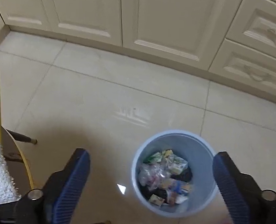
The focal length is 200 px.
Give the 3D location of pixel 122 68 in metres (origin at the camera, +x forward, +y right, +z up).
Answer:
(0.966, -0.073, 0.207)

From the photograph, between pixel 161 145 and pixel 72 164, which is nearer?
pixel 72 164

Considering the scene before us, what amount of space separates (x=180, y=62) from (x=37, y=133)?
0.699 meters

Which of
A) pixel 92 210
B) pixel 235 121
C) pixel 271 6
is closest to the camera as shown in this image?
pixel 271 6

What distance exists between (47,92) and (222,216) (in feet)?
3.047

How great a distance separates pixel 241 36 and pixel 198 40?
170mm

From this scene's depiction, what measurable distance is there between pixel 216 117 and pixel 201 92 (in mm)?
136

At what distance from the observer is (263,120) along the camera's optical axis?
87.4cm

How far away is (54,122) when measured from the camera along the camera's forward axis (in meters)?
0.844

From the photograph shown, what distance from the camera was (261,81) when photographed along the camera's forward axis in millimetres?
798

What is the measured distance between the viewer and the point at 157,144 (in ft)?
2.075

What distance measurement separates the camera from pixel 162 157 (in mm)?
676

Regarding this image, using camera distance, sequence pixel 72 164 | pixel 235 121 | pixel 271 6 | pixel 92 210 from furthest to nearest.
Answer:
1. pixel 235 121
2. pixel 92 210
3. pixel 271 6
4. pixel 72 164

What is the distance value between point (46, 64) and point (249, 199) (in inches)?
41.98

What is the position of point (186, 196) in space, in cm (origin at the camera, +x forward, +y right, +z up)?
(67.2, 16.4, -29.7)

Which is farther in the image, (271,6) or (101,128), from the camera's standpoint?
(101,128)

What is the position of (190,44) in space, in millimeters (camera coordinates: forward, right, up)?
(771, 205, 265)

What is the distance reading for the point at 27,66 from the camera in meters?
0.960

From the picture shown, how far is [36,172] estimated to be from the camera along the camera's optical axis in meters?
0.749

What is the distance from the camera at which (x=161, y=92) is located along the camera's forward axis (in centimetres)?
91.8

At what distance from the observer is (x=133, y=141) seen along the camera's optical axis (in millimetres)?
825

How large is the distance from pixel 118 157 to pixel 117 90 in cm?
30.0

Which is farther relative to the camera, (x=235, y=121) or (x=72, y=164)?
(x=235, y=121)
